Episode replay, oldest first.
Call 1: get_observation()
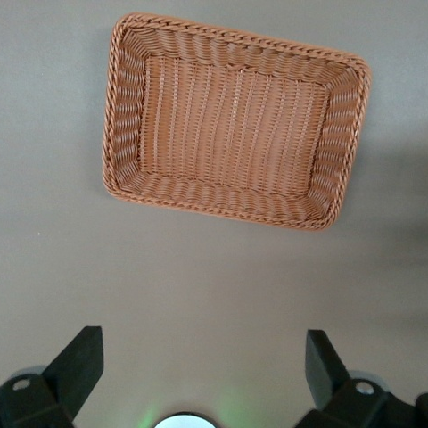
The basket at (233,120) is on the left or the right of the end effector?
right

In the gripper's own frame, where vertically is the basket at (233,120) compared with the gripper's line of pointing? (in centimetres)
18 up

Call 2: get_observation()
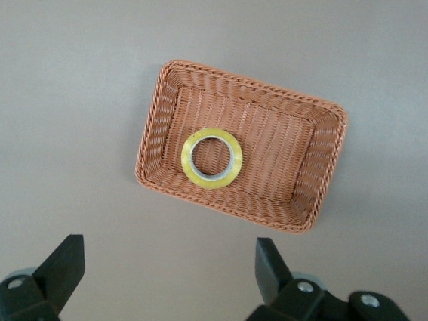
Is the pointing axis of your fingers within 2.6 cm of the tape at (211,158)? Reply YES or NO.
NO.

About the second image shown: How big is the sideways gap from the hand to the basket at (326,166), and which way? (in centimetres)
25 right

